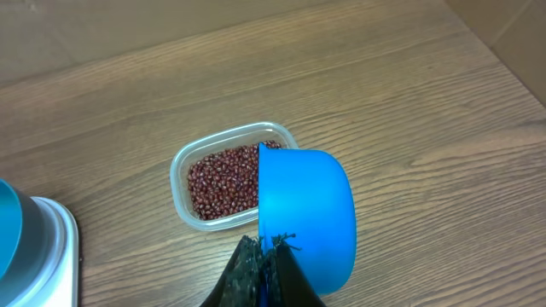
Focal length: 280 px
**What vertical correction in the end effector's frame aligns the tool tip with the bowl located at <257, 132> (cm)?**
down 6

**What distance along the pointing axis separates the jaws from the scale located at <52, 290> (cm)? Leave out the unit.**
16

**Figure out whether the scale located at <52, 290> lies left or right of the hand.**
left

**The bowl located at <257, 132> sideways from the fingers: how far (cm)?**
left 2

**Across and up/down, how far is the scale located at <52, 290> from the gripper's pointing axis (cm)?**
left 26, down 21

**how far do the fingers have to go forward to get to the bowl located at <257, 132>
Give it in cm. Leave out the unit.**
27

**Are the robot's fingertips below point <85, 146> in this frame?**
yes

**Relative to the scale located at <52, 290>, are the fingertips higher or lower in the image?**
higher

